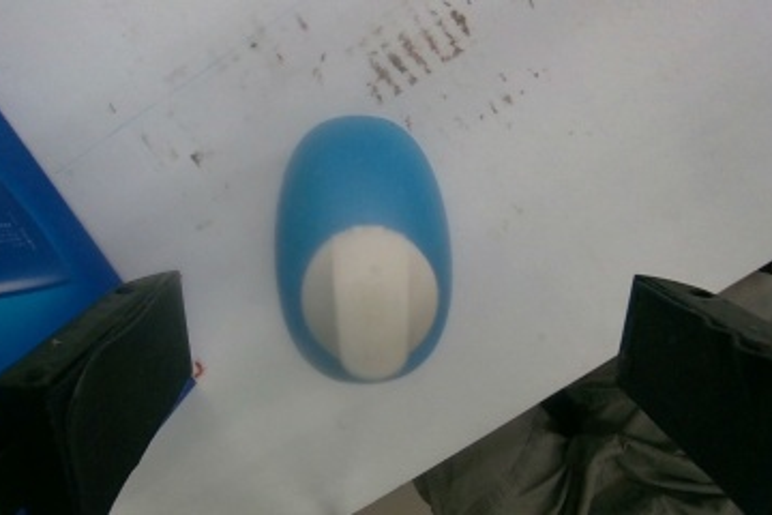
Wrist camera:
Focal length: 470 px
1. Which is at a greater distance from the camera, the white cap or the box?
the box
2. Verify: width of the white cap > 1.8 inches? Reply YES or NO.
NO
